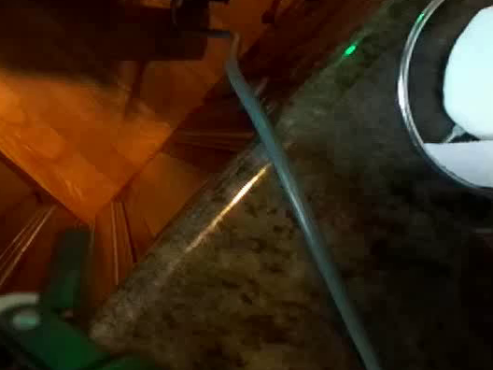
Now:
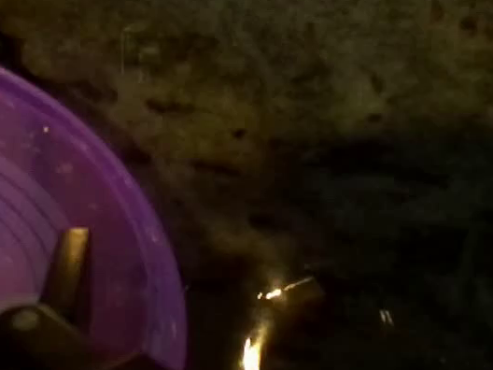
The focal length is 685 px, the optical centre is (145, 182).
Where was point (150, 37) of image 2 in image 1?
out of view
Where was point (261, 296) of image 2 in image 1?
out of view
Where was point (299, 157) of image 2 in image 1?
out of view
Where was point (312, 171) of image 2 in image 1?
out of view
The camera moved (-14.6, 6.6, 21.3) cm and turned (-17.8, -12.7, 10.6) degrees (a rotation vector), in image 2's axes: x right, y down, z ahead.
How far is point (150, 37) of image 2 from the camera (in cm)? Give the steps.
Same point in image 1: out of view, so can't triangulate
Depth ≈ 21.5 cm
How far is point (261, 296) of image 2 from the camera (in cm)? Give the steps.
Same point in image 1: out of view, so can't triangulate
Depth ≈ 24.6 cm
